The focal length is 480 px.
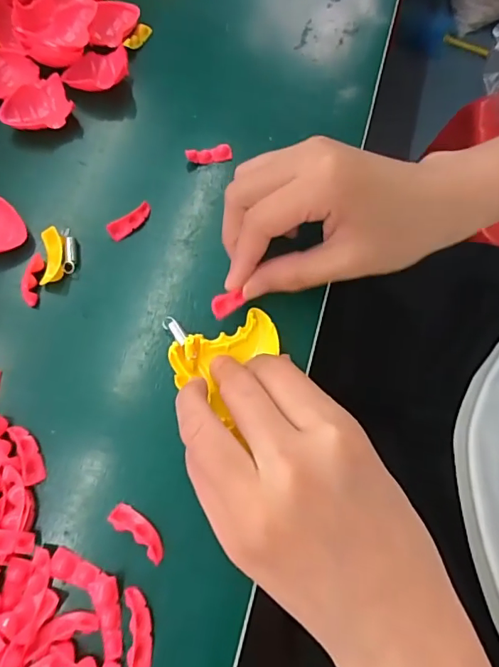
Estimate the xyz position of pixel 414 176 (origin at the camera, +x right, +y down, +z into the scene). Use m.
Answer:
(0.079, -0.077, 0.224)

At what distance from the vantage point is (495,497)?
1.014 feet

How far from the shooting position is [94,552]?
0.23 metres

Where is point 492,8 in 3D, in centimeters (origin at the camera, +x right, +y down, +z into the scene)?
(66.4, -88.9, 120.9)

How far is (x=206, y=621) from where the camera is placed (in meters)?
0.23

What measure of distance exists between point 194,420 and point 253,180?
0.380 ft

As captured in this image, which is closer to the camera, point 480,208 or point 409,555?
point 409,555

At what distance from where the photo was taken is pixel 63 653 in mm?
215

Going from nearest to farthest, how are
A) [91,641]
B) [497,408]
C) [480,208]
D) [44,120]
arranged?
[91,641] → [480,208] → [44,120] → [497,408]

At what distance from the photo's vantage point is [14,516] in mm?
226

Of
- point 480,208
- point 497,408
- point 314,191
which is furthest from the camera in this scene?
point 497,408

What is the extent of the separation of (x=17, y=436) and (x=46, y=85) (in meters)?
0.22

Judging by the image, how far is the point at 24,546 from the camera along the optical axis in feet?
0.73

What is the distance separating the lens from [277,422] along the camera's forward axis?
19.2 cm

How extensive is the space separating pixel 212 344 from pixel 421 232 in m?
0.12

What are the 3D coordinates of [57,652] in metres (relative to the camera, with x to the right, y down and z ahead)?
(-0.079, 0.126, 0.215)

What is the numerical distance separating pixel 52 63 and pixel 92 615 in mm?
311

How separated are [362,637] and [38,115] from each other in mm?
318

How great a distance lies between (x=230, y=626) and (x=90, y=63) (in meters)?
0.33

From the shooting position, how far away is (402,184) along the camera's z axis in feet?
0.72

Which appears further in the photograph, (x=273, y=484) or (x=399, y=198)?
(x=399, y=198)

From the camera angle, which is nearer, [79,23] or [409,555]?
[409,555]

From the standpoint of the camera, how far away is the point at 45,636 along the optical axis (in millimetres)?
216
